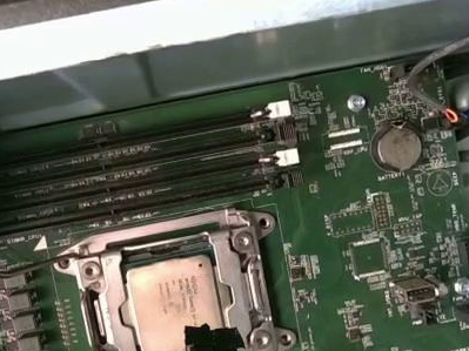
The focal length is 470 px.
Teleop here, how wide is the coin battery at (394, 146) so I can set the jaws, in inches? approx. 0.9 inches
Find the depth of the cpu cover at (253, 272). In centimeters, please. approx. 20.9 centimeters
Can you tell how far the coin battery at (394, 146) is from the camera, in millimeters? approx. 211 millimeters
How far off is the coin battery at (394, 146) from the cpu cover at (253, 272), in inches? approx. 3.4 inches
